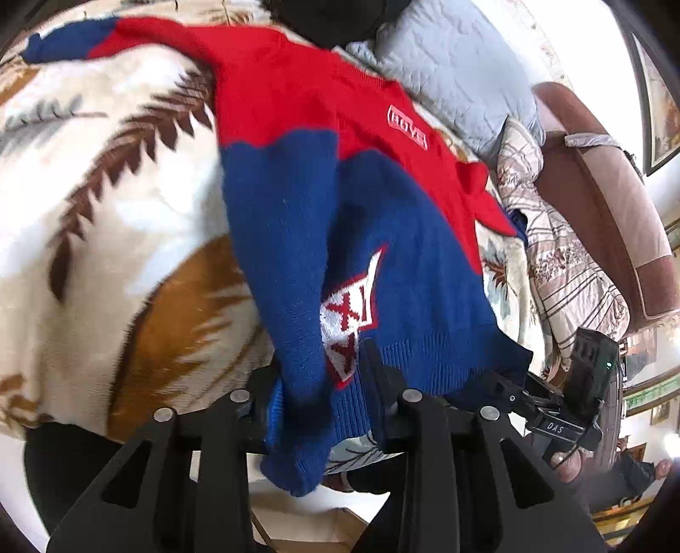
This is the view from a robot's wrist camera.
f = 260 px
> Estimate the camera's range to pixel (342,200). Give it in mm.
178 millimeters
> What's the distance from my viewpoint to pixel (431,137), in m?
0.379 meters
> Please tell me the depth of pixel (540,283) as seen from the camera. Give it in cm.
43.9 centimeters
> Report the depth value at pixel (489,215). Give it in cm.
39.1 centimeters
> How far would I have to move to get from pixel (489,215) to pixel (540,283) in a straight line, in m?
0.228 meters
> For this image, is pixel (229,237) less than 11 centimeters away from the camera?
Nope
